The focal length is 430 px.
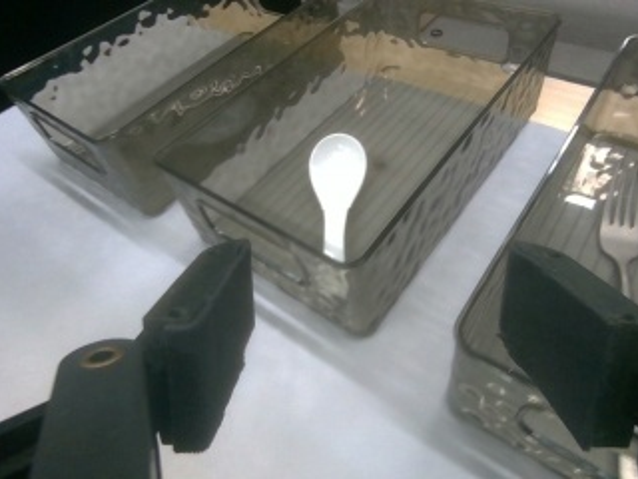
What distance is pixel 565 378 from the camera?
0.08 m

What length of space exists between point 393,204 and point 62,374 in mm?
264

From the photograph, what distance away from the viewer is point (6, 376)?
0.27 metres

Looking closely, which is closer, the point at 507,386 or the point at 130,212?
the point at 507,386

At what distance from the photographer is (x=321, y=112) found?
374mm

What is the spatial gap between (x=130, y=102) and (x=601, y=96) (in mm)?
414

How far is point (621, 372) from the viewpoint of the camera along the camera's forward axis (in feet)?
0.21

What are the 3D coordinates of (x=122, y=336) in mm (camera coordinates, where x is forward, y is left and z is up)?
(280, 125, -62)

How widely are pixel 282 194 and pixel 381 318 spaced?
13.1 centimetres

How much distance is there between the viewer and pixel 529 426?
17.5 cm

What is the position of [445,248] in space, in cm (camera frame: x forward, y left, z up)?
(28.0, -8.3, -0.6)

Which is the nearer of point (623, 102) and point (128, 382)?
point (128, 382)

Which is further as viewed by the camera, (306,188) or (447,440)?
(306,188)

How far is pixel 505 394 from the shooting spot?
16.6cm

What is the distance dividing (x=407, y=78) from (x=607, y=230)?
0.22 meters

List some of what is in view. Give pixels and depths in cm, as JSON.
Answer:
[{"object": "white spoon", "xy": [335, 186], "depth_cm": 30.7}, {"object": "fork", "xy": [623, 230], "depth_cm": 26.7}]

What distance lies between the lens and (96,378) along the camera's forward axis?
0.06m

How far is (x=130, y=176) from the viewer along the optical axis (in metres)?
0.31
